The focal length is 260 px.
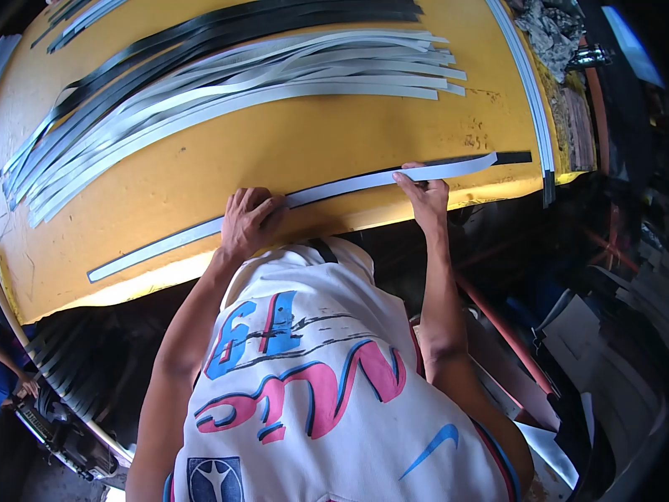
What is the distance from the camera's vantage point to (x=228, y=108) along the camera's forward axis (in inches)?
15.27

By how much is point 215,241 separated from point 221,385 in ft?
0.981

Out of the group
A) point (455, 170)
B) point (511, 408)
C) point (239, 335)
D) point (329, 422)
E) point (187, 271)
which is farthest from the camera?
point (511, 408)

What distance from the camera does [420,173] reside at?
1.351 ft

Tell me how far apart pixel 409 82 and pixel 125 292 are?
30.92 inches

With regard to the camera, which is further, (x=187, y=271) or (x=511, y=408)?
(x=511, y=408)

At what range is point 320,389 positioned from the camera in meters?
0.206

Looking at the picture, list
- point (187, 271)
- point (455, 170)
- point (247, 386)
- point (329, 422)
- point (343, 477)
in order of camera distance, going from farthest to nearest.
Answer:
point (187, 271)
point (455, 170)
point (247, 386)
point (329, 422)
point (343, 477)

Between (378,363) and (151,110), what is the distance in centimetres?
54.9

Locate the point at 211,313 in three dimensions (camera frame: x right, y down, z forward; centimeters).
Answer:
(-19.9, 10.0, 37.4)

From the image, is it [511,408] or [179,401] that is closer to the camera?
[179,401]

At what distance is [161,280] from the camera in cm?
47.7

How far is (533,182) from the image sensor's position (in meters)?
0.546

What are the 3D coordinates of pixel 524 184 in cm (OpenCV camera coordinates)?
(52.0, -18.7, 54.0)

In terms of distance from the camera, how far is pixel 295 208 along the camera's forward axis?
46.5 centimetres

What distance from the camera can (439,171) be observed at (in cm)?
39.5

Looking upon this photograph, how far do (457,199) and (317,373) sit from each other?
0.515m

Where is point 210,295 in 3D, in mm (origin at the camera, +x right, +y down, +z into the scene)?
(-201, 72, 380)

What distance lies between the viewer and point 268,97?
15.57 inches

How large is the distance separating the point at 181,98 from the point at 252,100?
13.7 centimetres

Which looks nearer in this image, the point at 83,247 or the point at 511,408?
the point at 83,247

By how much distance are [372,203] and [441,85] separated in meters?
0.312

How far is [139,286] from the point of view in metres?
0.466
